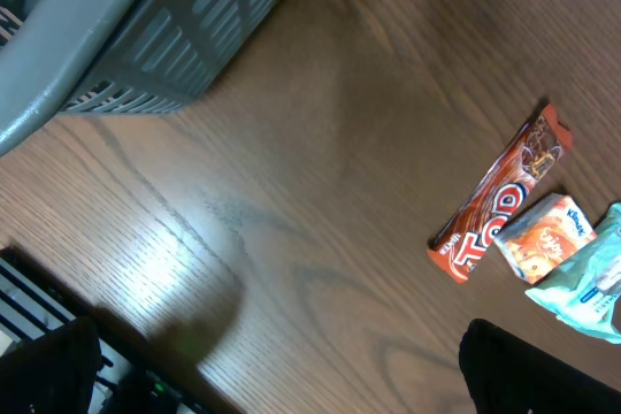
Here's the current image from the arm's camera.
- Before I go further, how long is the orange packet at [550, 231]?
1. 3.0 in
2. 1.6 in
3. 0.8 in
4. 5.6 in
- 1
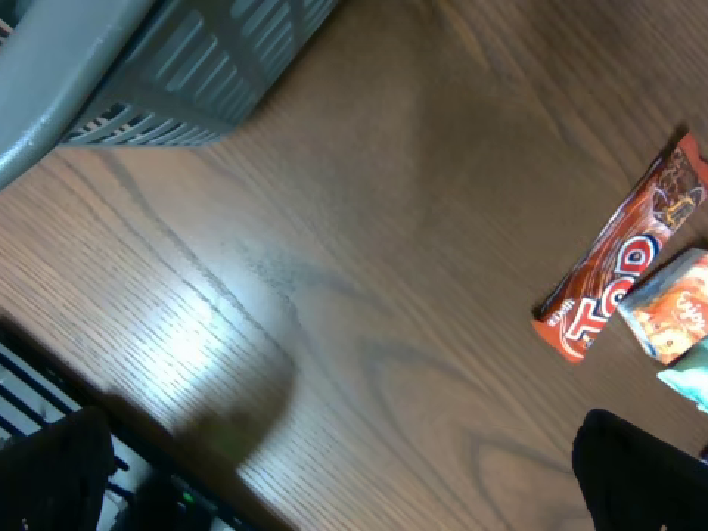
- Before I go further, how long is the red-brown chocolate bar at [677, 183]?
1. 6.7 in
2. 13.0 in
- 1
